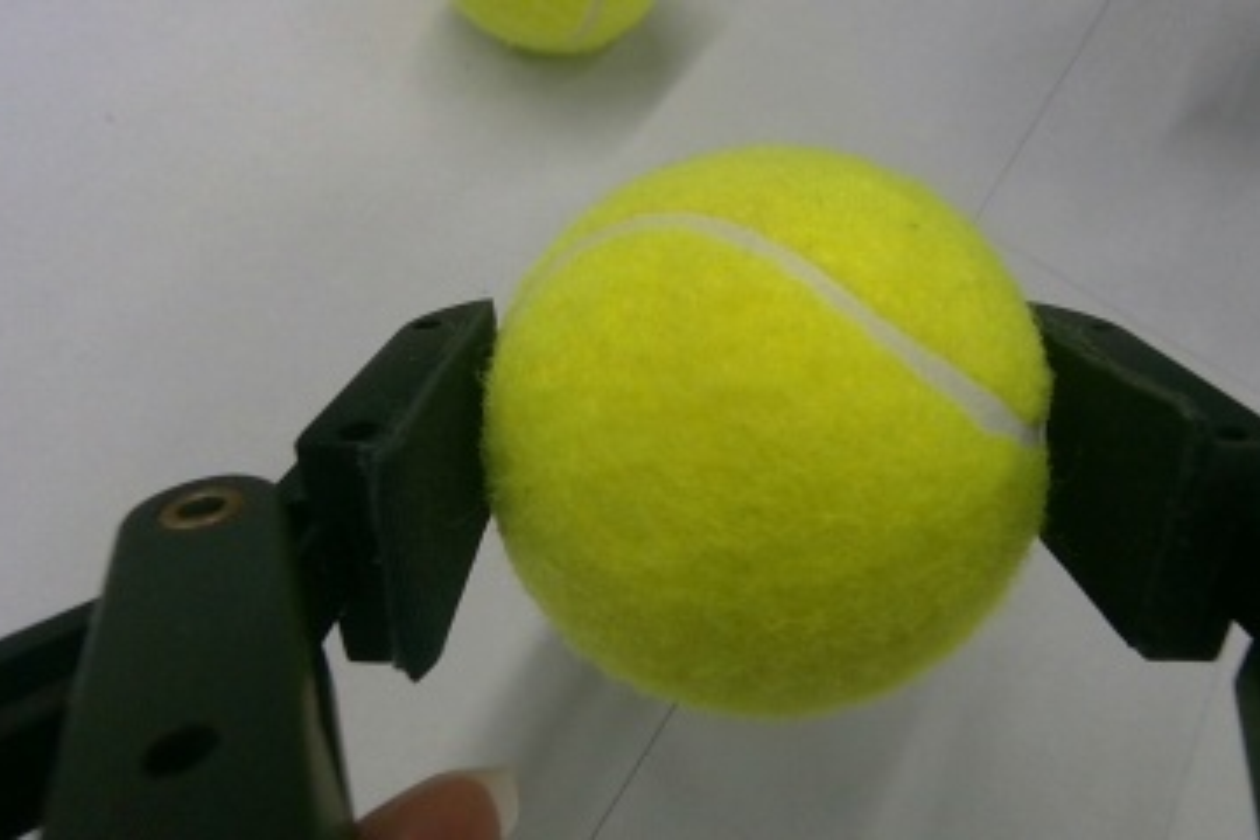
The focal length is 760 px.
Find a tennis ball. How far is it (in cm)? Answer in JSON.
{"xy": [761, 439], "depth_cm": 7.7}
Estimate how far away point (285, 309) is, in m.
0.167
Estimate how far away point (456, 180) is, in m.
0.186
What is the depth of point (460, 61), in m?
0.202
